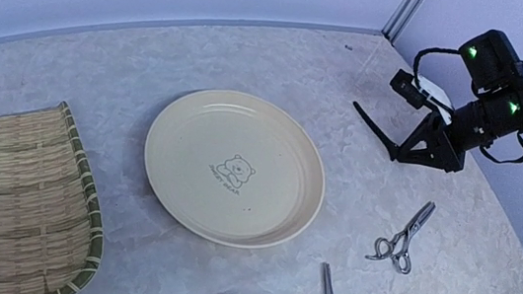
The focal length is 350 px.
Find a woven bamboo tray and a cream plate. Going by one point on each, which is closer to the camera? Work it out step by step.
Woven bamboo tray: pixel (16, 228), depth ≈ 28.2 cm
Cream plate: pixel (233, 167), depth ≈ 38.8 cm
Depths: 28.2 < 38.8
Closer to the camera: woven bamboo tray
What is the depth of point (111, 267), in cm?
29.7
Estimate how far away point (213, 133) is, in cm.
40.3
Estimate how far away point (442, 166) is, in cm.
39.4
